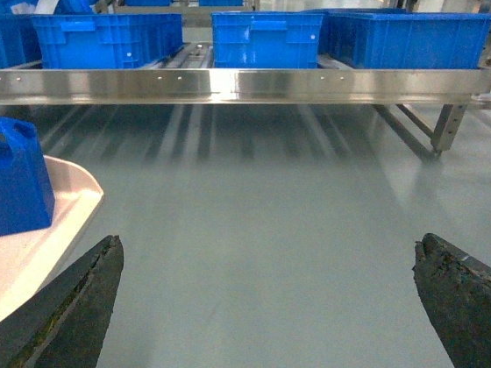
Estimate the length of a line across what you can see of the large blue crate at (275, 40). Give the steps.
Physical span: about 29.9 cm
Opposite edges: (214, 40), (318, 40)
Span in the image = 318 - 214 = 104 px
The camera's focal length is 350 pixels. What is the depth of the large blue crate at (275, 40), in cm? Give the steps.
Depth = focal length * physical span / span in the image = 350 * 29.9 / 104 = 100.6 cm
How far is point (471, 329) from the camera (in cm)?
7.8
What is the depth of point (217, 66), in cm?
103.8
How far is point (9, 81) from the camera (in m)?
0.902
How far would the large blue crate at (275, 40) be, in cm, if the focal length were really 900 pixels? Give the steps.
Depth = focal length * physical span / span in the image = 900 * 29.9 / 104 = 258.8 cm
